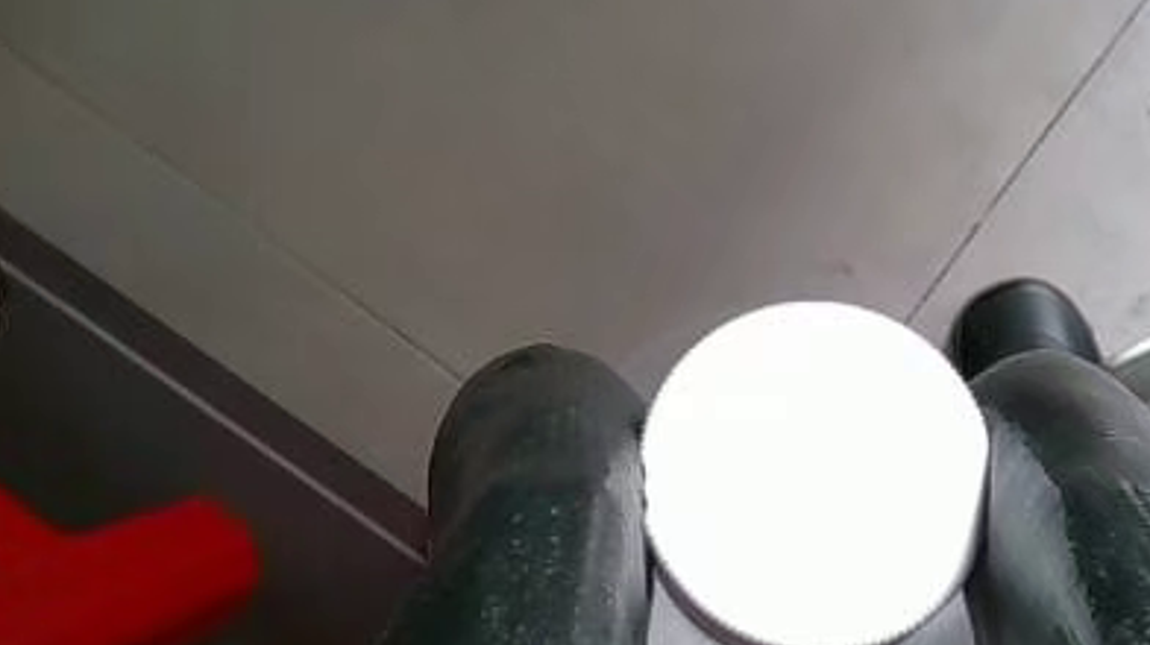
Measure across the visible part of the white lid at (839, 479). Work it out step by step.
Actual size: about 2.5 cm
Edges: (647, 466), (981, 490)
Size in pixels = sqrt((981 - 647)^2 + (490 - 466)^2) = 335 px
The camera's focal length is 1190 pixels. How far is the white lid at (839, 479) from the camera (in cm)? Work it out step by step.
Depth = focal length * actual size / size in pixels = 1190 * 2.5 / 335 = 8.9 cm
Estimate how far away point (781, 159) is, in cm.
62.5
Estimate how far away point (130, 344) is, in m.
0.710
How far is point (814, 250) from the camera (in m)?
0.630
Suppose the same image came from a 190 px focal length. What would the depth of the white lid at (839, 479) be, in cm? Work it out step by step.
Depth = focal length * actual size / size in pixels = 190 * 2.5 / 335 = 1.4 cm
